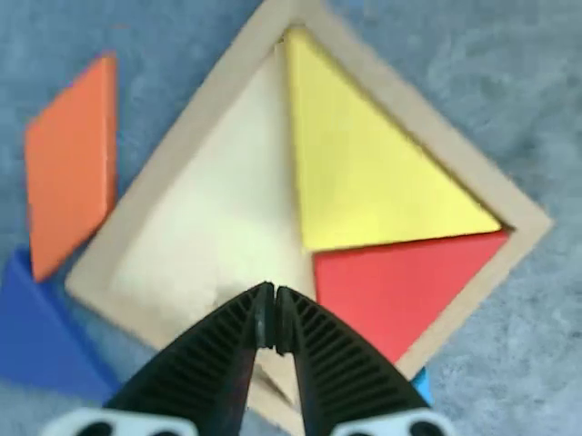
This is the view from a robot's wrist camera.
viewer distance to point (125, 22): 13.0 cm
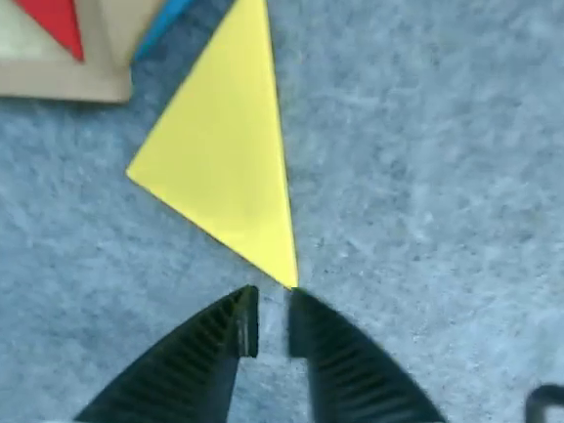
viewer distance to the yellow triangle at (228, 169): 13.8 cm
